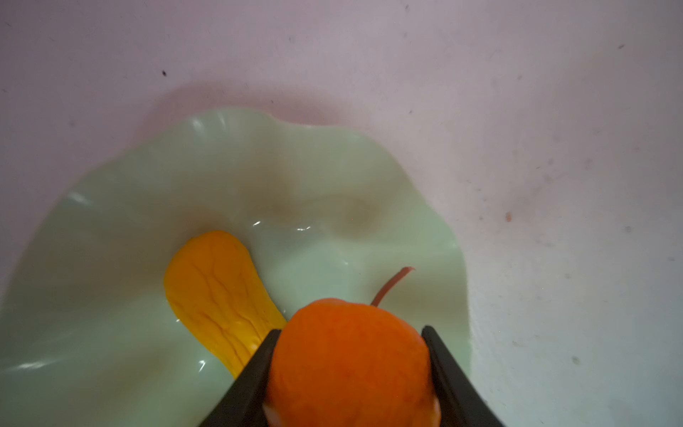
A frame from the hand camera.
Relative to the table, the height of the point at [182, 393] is 25 millimetres.
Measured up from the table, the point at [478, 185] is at 0 millimetres.
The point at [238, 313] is 41 millimetres above the table.
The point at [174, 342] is 18 millimetres above the table.
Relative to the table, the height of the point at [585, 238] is 0 millimetres.
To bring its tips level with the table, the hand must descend 90 millimetres.
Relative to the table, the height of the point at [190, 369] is 18 millimetres.
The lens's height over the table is 185 millimetres.
